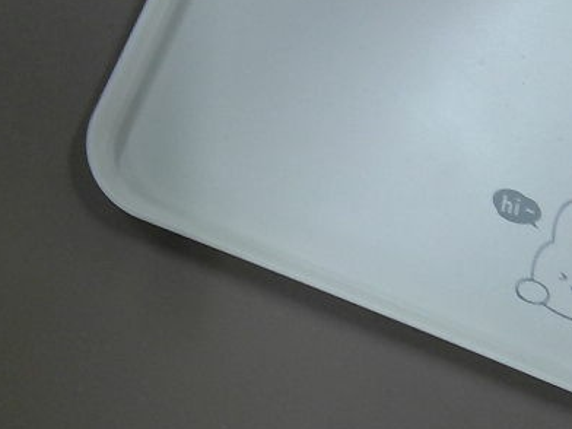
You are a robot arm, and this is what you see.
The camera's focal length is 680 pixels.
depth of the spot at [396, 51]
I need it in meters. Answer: Looks like 0.341 meters.
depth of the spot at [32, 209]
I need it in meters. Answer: Looks like 0.299 meters.
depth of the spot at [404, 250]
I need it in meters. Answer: Looks like 0.327 meters.
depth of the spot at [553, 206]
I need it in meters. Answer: Looks like 0.345 meters.
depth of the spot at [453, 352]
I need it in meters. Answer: Looks like 0.325 meters.
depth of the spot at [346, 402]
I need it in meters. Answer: Looks like 0.312 meters.
